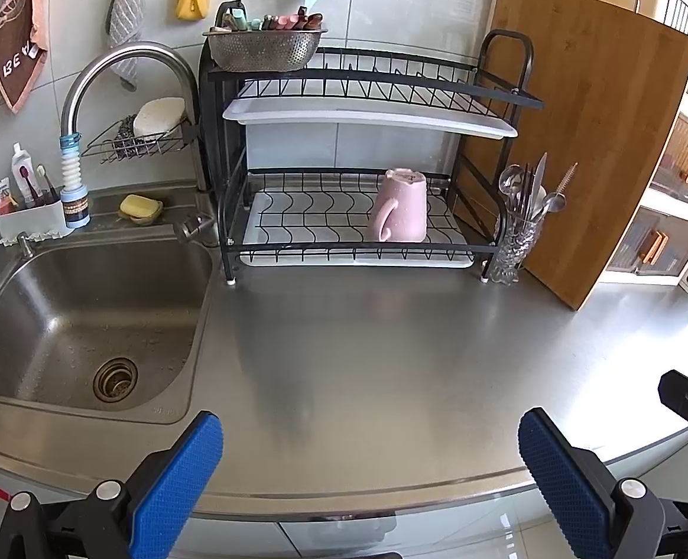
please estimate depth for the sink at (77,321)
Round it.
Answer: 28 inches.
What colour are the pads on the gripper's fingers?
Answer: The pads on the gripper's fingers are blue.
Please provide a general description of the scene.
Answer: The photo shows a kitchen with a metal counter and a sink with a curved faucet on the left. A two-tier black dish rack stands against the tiled wall, with a container of cutlery and a large wooden panel to its right. Two gripper fingers are visible at the bottom of the view, and the counter in front of the rack is clear.
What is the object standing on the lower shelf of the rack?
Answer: It is a mug with a handle.
